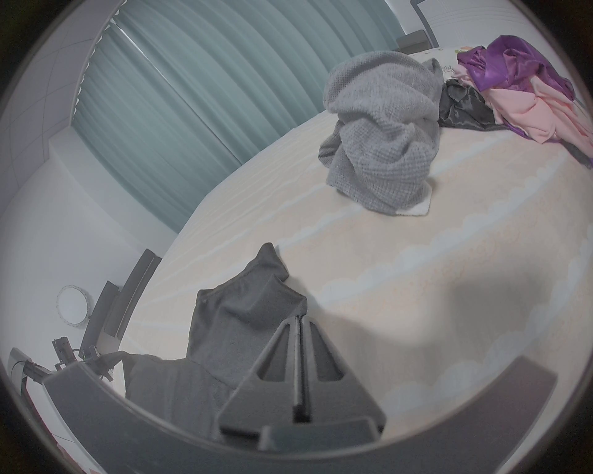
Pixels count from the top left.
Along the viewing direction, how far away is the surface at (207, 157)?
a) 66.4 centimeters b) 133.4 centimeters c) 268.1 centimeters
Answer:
b)
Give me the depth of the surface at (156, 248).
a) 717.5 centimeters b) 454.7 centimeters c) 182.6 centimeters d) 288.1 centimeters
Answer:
c)
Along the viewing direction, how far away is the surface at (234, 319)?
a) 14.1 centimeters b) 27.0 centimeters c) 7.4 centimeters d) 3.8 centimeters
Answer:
a)
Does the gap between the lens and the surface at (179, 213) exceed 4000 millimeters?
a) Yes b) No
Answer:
b)
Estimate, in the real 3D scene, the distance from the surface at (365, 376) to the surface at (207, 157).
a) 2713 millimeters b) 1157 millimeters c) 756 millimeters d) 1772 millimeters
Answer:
d)
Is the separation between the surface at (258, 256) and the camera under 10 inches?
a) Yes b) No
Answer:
a)
